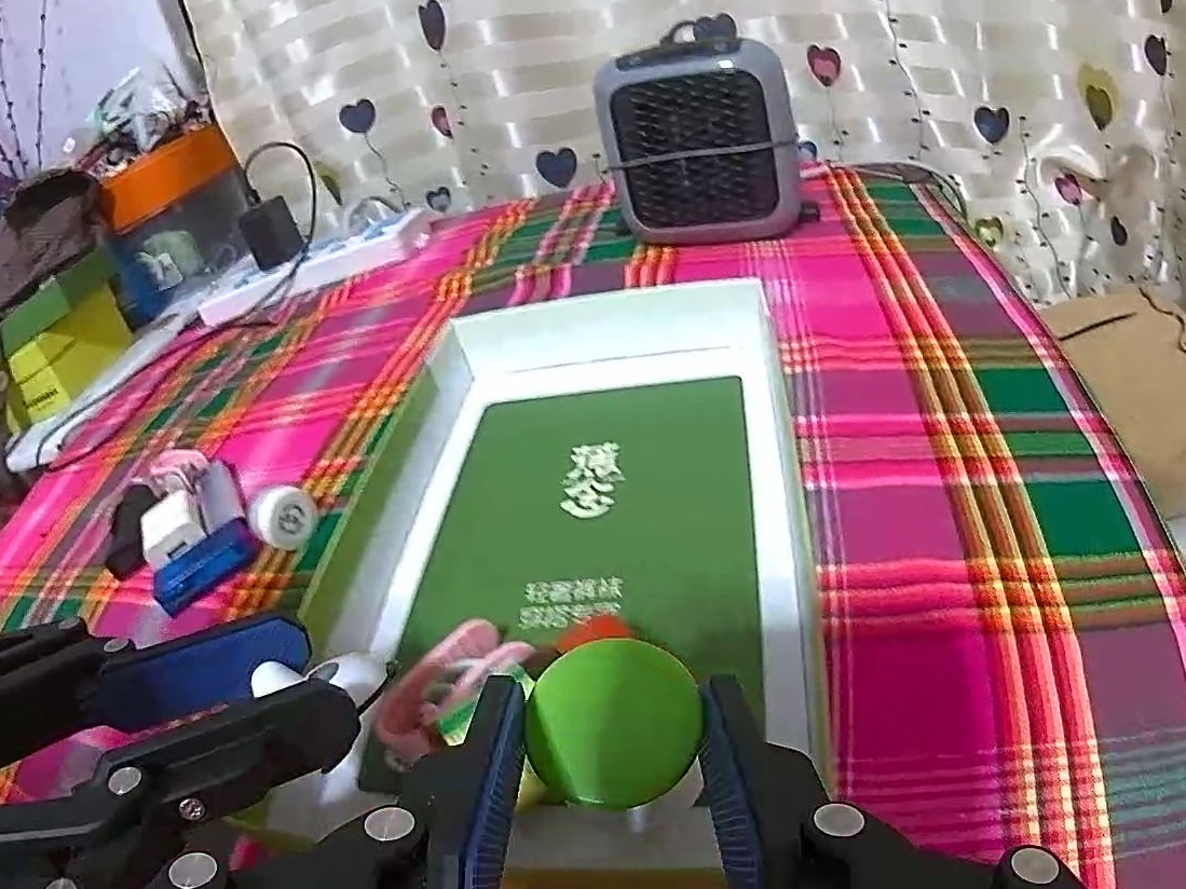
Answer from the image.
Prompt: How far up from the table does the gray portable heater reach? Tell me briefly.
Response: The gray portable heater rises 123 mm from the table.

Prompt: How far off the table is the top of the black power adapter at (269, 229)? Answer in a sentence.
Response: Measured up from the table, the highest point of the black power adapter at (269, 229) is at 84 mm.

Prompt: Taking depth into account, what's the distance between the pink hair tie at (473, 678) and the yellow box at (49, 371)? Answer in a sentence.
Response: distance from the pink hair tie at (473, 678) to the yellow box at (49, 371) is roughly 756 mm

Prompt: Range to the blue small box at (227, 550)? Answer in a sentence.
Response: The camera sees the blue small box at (227, 550) at a depth of 262 mm.

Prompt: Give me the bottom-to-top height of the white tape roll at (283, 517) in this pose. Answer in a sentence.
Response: In this pose, the height of the white tape roll at (283, 517) is 25 mm.

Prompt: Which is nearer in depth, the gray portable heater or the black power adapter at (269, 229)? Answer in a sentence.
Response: When the gray portable heater and the black power adapter at (269, 229) are compared by distance to the camera, the closer is the gray portable heater.

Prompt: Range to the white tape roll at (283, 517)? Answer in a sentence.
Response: From the lens, the white tape roll at (283, 517) is about 257 mm away.

